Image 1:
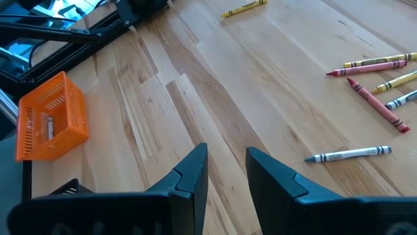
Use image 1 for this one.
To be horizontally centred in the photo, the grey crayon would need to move left.
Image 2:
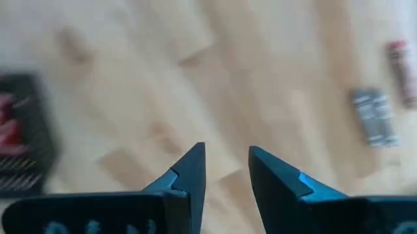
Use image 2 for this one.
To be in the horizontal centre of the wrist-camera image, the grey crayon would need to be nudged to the left.
